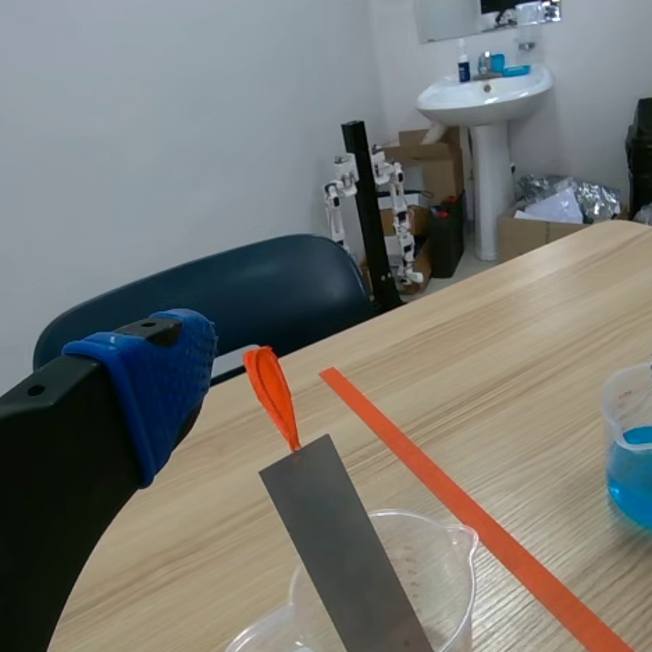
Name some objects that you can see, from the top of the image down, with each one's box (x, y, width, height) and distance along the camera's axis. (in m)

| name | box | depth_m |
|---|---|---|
| white pedestal sink | [417, 64, 136, 196] | 2.125 |
| cardboard box | [384, 128, 80, 76] | 2.537 |
| cardboard box | [498, 206, 93, 57] | 2.413 |
| dark blue chair | [33, 235, 341, 135] | 0.761 |

